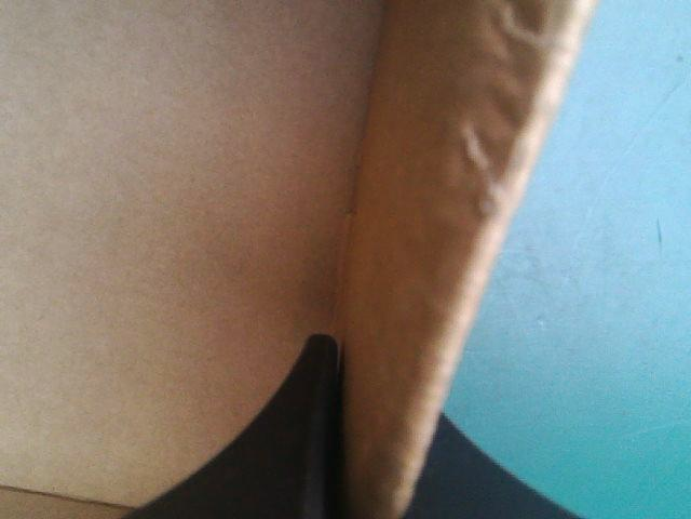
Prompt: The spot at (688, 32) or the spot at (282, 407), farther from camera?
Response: spot at (688, 32)

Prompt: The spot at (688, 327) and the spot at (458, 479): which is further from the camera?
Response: spot at (688, 327)

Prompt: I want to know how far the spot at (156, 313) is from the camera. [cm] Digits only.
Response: 16.0

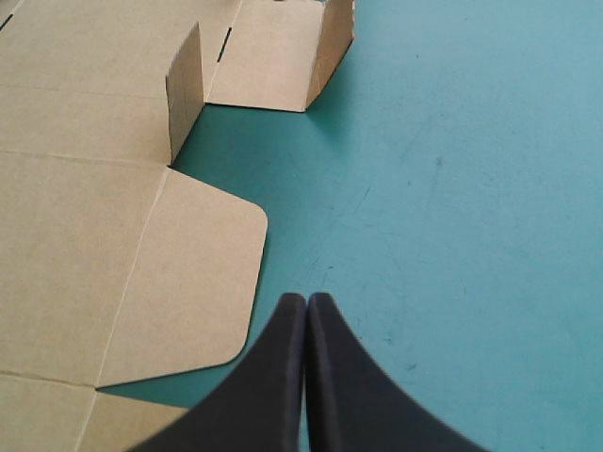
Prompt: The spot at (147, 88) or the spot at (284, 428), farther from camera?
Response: spot at (147, 88)

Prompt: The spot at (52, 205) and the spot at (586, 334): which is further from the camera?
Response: spot at (52, 205)

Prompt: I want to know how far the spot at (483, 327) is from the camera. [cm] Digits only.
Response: 33.3

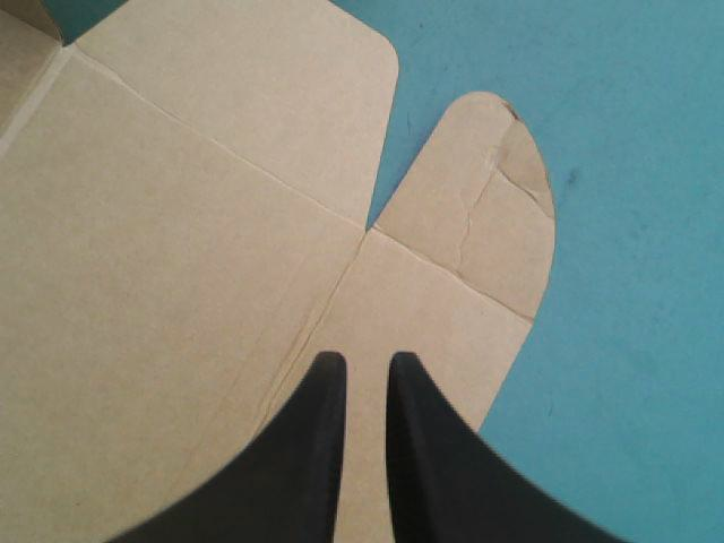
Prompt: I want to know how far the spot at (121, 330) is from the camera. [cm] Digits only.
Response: 28.6

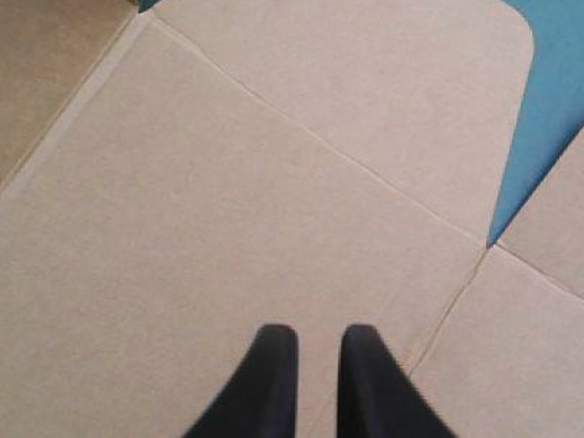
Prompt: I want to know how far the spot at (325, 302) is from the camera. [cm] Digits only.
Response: 29.2

